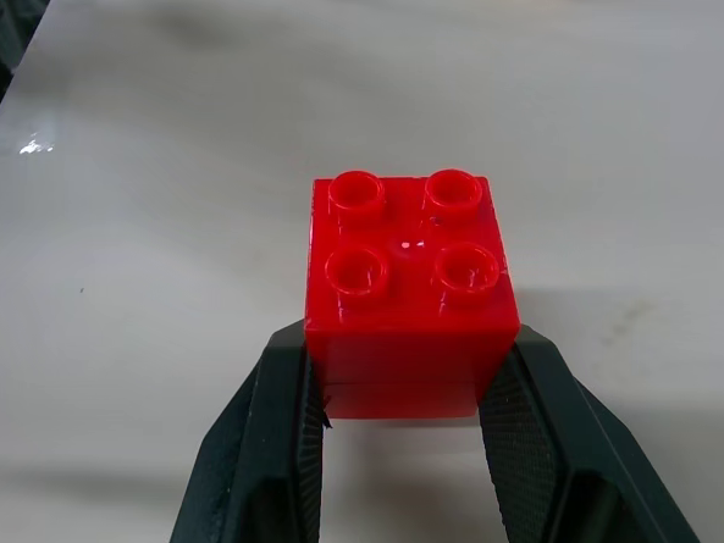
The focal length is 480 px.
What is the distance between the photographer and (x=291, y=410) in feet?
0.21

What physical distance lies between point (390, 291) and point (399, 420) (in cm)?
3.0

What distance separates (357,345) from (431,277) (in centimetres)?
1.6

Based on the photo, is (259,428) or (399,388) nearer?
(259,428)

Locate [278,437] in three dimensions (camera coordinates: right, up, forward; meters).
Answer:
(-0.011, -0.022, 0.062)

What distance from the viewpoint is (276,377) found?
70 millimetres

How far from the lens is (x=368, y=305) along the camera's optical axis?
0.07m

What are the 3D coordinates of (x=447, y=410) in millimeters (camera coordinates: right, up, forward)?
(16, -26, 89)

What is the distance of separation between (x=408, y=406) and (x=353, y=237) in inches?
1.29

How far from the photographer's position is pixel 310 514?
6.6cm

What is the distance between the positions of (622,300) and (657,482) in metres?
0.07

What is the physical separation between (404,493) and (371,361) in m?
0.03

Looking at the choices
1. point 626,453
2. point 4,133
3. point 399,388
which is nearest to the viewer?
point 626,453

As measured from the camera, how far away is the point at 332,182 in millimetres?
83

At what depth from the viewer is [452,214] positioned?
80 mm

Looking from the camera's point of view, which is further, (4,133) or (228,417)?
(4,133)

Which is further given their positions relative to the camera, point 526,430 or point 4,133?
point 4,133

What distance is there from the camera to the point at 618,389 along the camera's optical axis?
10.7 cm

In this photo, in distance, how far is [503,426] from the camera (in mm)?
77

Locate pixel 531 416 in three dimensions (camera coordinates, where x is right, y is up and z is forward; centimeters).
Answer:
(2.3, -2.0, 6.6)

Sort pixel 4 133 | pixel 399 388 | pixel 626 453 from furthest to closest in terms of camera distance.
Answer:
pixel 4 133 → pixel 399 388 → pixel 626 453

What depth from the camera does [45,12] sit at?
0.23 metres

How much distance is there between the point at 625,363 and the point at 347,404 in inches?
2.65
